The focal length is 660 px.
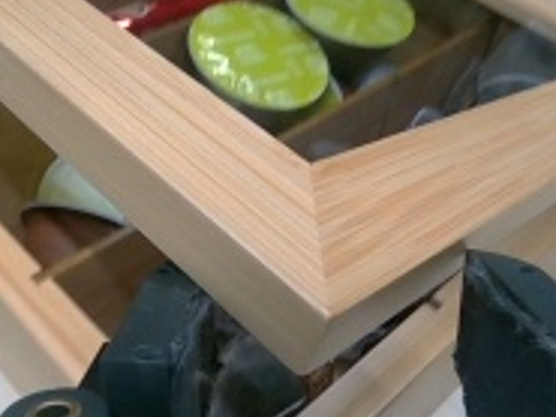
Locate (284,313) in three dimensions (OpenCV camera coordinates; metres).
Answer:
(0.001, 0.014, 0.088)

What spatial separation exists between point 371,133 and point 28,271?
0.130 metres

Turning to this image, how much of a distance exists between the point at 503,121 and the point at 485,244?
0.054 m

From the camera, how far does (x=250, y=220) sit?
0.308 feet

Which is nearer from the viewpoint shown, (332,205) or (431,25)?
(332,205)

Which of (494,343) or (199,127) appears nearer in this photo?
(494,343)

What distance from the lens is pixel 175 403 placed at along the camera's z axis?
0.070m

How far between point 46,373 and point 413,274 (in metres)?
0.106

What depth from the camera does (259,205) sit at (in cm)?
9.7

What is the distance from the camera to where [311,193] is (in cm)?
10.4

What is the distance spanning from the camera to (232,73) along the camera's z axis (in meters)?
0.231

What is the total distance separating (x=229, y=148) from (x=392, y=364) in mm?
71

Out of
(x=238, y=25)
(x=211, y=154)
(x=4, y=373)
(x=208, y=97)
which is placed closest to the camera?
(x=211, y=154)

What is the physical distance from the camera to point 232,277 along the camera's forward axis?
0.093 metres

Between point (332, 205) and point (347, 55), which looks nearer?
point (332, 205)

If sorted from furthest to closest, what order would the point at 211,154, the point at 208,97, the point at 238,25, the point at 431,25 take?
the point at 431,25
the point at 238,25
the point at 208,97
the point at 211,154

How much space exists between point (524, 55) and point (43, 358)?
0.197 m

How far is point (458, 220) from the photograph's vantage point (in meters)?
0.113

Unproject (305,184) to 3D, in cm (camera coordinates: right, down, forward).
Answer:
(0.4, -0.4, 10.7)

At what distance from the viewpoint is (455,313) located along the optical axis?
16.5 centimetres

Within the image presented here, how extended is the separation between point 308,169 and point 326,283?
30mm

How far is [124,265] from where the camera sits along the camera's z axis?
17.7 centimetres

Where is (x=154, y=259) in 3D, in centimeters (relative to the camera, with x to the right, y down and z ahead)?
(-3.5, 1.5, 18.4)
